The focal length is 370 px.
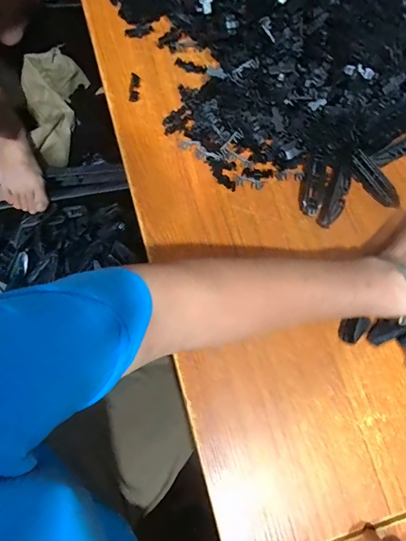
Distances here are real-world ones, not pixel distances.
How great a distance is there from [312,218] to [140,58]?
284mm

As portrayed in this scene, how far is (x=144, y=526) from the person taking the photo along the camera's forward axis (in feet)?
1.672

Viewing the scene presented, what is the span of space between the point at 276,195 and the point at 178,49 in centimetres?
22.1

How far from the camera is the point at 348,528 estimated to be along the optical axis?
0.343 m

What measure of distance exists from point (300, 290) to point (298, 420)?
0.461 ft

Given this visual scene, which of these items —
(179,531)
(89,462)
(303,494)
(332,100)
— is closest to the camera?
(303,494)

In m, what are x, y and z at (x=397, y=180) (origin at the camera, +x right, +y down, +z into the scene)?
(0.231, -0.106, 0.441)

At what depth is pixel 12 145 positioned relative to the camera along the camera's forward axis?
663mm

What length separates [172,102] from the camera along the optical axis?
43.7cm

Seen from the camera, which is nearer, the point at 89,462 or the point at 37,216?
the point at 89,462

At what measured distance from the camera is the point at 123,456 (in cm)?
45.0

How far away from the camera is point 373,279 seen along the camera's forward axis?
0.321 meters

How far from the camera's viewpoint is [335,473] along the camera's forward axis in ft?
1.155

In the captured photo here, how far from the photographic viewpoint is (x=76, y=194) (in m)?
0.713

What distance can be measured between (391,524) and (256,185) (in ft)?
1.183

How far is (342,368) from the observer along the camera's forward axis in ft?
1.247

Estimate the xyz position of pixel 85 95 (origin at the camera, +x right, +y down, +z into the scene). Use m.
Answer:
(-0.323, -0.479, 1.021)

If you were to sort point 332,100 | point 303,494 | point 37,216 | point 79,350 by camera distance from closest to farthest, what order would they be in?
point 79,350
point 303,494
point 332,100
point 37,216

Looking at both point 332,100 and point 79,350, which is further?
point 332,100

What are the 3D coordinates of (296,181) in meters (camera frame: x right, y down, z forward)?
(0.106, -0.101, 0.422)

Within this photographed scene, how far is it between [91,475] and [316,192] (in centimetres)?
41.7

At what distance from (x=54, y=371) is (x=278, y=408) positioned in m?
0.230

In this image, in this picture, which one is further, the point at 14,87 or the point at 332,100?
the point at 14,87
